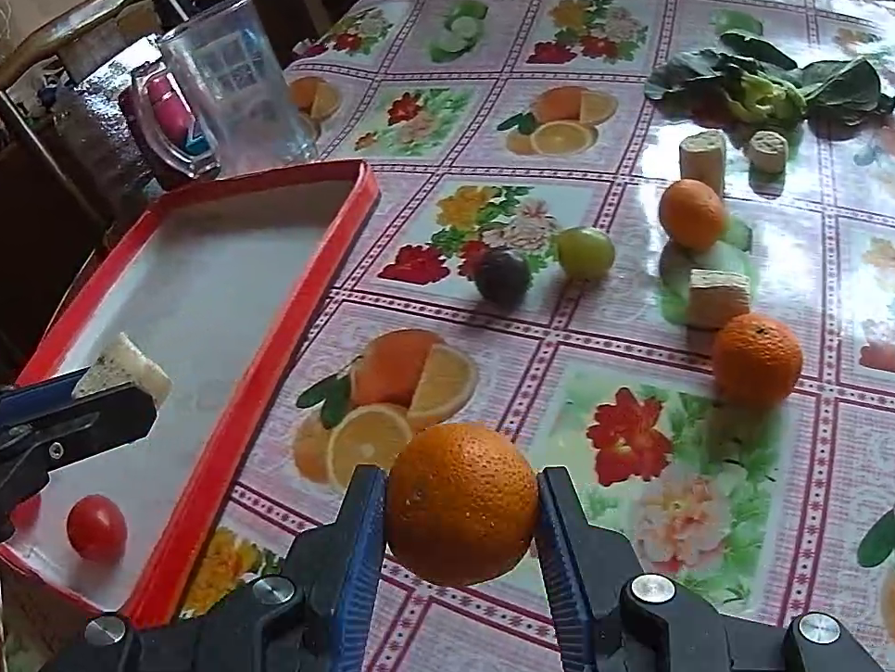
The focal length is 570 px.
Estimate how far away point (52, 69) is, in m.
1.03
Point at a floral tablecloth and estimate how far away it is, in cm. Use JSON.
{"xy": [628, 430], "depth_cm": 21.0}
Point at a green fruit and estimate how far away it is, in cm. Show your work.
Position in the image: (586, 251)
Edges: (554, 256), (615, 256)
Size in pixels = 615 − 554 = 61 px
Actual size ≈ 2.9 cm
Depth = focal length × actual size ÷ size in pixels = 570 × 2.9 ÷ 61 = 27.1 cm
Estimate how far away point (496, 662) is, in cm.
16.4
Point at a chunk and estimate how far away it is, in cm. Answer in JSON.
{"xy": [123, 367], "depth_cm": 16.9}
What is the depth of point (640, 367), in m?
0.23
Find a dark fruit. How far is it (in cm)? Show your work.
Position in the image: (503, 277)
Edges: (476, 264), (527, 289)
Size in pixels = √((527 − 476)² + (289 − 264)²) = 57 px
Actual size ≈ 2.7 cm
Depth = focal length × actual size ÷ size in pixels = 570 × 2.7 ÷ 57 = 27.0 cm
